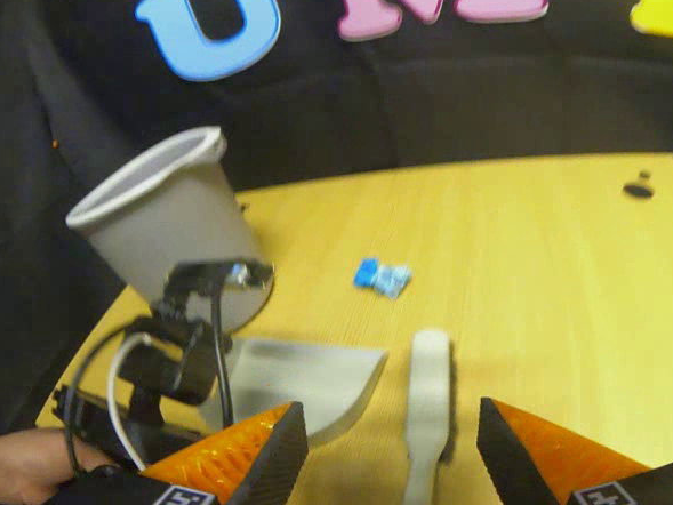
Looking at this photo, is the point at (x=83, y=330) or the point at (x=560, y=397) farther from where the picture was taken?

point at (x=83, y=330)

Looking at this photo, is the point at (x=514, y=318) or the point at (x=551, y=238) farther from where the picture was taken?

point at (x=551, y=238)

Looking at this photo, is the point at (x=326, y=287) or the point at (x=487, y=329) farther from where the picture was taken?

point at (x=326, y=287)

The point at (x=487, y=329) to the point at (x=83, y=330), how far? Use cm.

96.2

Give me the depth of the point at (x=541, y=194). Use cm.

53.2

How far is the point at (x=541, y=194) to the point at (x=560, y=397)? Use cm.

39.3

